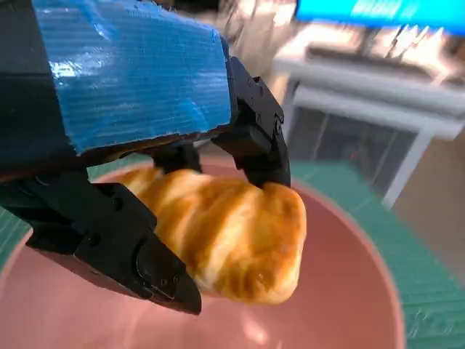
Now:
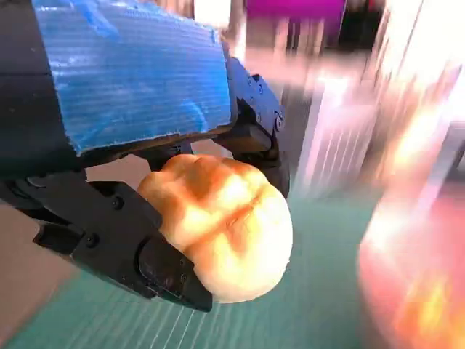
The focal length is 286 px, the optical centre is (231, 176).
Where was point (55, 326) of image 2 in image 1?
out of view
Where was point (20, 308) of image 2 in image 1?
out of view
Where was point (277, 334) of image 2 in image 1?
out of view
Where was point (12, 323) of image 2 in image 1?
out of view
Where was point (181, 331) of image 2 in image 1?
out of view
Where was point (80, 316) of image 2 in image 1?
out of view
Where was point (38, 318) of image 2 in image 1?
out of view
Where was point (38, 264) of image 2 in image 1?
out of view
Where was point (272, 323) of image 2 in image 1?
out of view
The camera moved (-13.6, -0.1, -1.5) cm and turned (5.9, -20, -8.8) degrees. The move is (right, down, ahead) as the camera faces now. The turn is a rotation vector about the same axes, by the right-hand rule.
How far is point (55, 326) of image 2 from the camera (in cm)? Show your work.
In image 1: out of view, so can't triangulate
Depth by eye ≈ 21.0 cm
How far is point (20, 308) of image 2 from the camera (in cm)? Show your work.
In image 1: out of view, so can't triangulate
Depth by eye ≈ 22.1 cm
